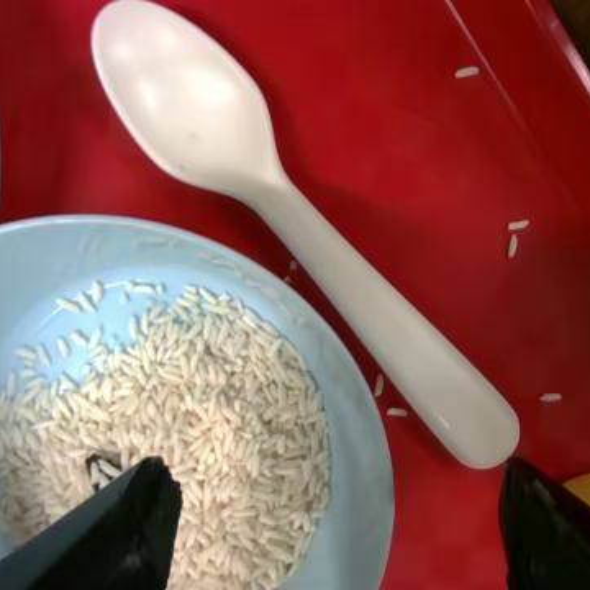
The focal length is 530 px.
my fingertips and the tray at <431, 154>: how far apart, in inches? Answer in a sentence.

The distance separating the tray at <431, 154> from the fingertips is 3.7 inches.

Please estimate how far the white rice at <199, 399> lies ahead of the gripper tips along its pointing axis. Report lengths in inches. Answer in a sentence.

The axial distance from the jaws to the white rice at <199, 399> is 1.8 inches.

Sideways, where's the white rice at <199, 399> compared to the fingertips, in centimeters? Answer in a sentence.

Laterally, the white rice at <199, 399> lies away from the gripper tips by 3.7 centimeters to the left.

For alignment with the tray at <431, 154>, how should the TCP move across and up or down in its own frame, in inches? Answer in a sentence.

Aligning the claw with the tray at <431, 154> in the end effector's frame takes 1.0 inches to the right and 1.7 inches up.

